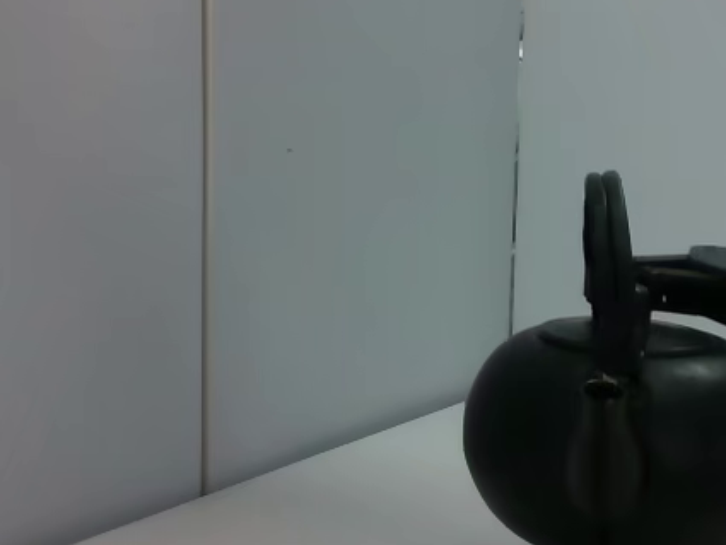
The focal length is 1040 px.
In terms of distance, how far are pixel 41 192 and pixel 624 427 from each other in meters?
0.313

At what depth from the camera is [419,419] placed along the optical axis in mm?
823

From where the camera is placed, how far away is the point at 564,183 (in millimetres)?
926

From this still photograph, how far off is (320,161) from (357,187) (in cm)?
4.8

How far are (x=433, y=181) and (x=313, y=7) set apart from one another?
0.643 ft

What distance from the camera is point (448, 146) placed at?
2.762 ft

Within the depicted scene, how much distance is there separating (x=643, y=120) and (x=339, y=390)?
35.8cm

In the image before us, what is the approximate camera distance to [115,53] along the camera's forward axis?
55.7 cm

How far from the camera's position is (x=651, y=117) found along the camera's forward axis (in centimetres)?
87.5

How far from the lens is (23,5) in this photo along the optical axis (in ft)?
1.671

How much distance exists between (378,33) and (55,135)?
0.291 m

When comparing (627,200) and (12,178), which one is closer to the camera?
(12,178)

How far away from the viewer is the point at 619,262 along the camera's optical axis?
383mm

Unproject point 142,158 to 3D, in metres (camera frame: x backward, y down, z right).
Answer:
(-0.579, -0.063, -0.122)

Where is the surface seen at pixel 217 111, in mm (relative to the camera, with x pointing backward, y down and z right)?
(-623, -96, -87)

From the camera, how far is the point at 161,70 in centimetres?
58.3

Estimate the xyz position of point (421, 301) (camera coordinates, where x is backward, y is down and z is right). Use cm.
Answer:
(-83.0, 2.3, 4.6)

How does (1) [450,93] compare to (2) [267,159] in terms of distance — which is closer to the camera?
(2) [267,159]

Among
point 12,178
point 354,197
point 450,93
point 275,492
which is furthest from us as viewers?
point 450,93

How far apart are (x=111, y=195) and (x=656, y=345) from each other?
0.306m

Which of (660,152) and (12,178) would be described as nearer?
(12,178)

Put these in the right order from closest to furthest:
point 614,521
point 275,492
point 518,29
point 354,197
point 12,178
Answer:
point 614,521, point 12,178, point 275,492, point 354,197, point 518,29

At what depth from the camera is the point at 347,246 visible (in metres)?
0.740
